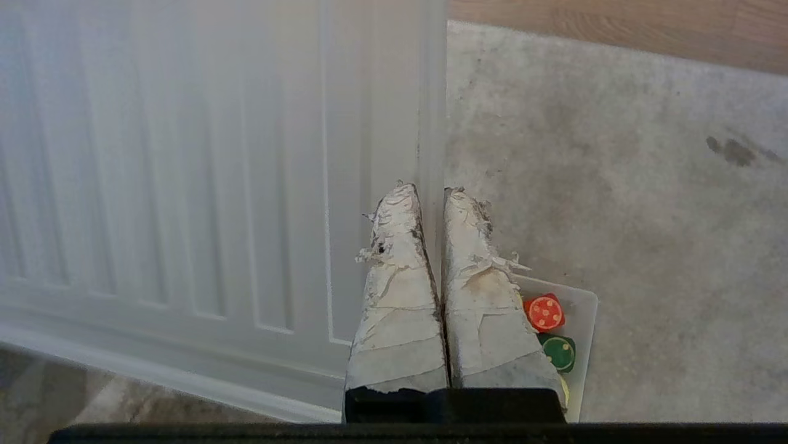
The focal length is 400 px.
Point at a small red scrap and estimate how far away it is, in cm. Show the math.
Pixel: (543, 307)
Endpoints: (539, 296), (550, 329)
Apparent size = √((550 - 539)² + (329 - 296)²) = 35 px
Actual size ≈ 4.9 cm
Distance from the camera = focal length × actual size / apparent size = 400 × 4.9 / 35 = 56.0 cm
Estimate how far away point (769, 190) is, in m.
0.629
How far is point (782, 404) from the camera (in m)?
0.559
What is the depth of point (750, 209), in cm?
62.7
